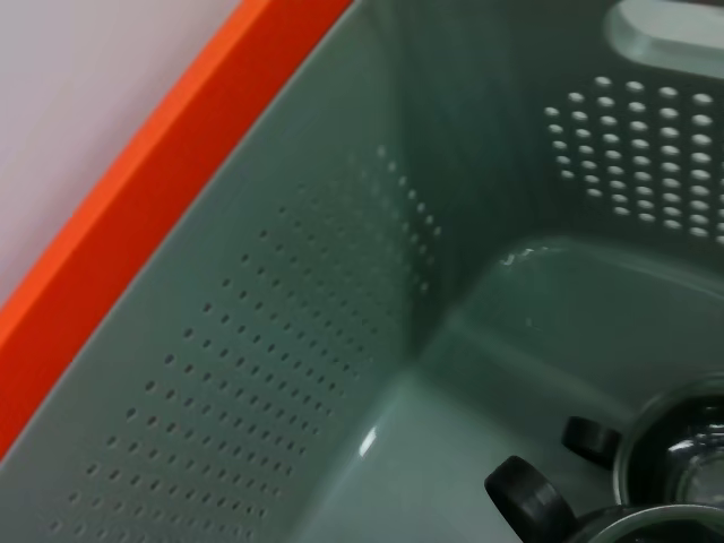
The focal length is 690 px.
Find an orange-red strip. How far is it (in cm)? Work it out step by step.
Location: (79, 277)
Edge pixels: (105, 175), (172, 227)
Size in pixels = √((172 - 105)² + (227 - 175)²) = 85 px
Actual size ≈ 2.3 cm
Depth = focal length · actual size / size in pixels = 690 · 2.3 / 85 = 18.7 cm
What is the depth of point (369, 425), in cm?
33.0
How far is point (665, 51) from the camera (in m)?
0.204
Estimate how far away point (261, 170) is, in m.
0.214
